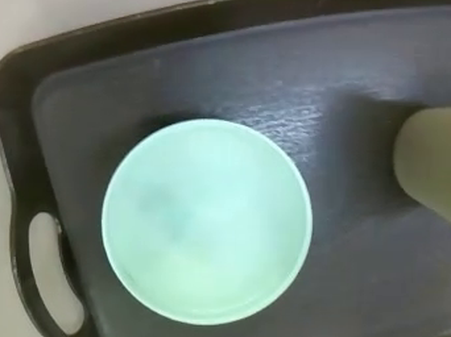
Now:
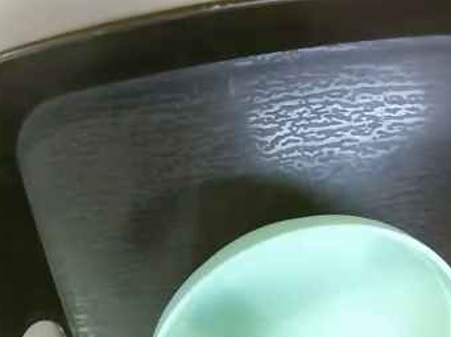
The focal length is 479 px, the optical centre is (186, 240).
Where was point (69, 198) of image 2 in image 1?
[63, 134]
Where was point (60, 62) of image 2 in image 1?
[57, 53]
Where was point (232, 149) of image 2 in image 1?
[160, 101]
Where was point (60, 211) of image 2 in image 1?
[57, 143]
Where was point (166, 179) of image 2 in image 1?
[121, 121]
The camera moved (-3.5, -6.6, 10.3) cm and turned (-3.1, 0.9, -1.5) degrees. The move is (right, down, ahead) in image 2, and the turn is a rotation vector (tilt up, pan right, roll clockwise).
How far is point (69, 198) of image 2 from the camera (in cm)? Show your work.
Same point in image 1: (63, 134)
Lens distortion: too large to triangulate
Depth by eye ≈ 17.4 cm
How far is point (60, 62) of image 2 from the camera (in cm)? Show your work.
Same point in image 1: (57, 53)
Lens distortion: too large to triangulate
Depth by eye ≈ 15.6 cm
